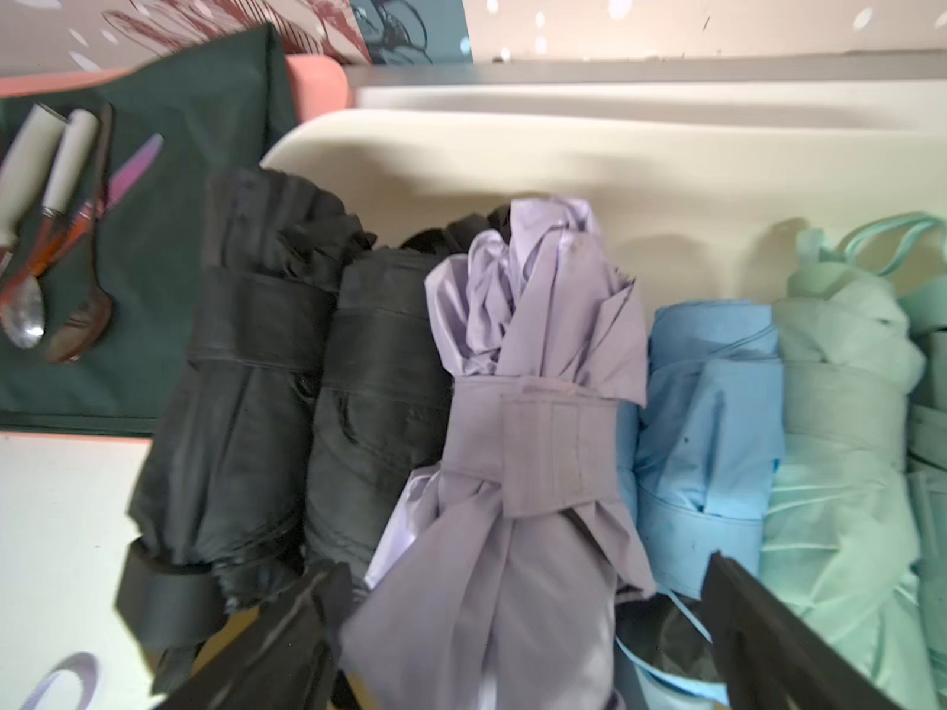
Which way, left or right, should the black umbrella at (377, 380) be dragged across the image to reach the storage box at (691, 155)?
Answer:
right
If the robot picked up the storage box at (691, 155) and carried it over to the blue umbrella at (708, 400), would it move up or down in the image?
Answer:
down
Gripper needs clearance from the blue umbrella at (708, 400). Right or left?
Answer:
left
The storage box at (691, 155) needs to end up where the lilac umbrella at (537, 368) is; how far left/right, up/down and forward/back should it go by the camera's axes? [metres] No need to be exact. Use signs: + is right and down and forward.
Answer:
-0.08, 0.09, -0.06
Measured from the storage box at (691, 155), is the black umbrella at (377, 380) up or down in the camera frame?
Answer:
down
